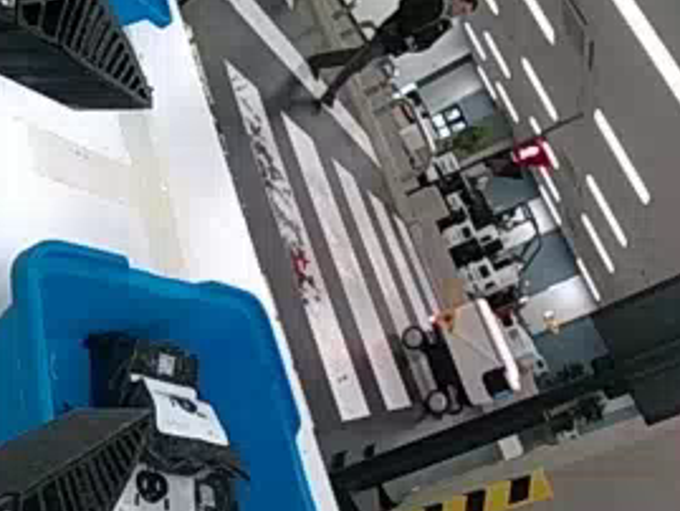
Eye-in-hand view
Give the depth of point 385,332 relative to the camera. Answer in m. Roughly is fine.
Point 385,332 sits about 4.02 metres away.
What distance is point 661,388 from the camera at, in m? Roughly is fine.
Point 661,388 sits about 1.47 metres away.
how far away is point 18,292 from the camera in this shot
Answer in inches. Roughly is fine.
Looks like 11 inches.
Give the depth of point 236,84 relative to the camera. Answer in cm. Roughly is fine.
It's 340 centimetres away.
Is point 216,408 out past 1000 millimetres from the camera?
No.
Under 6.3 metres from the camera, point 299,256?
Yes.
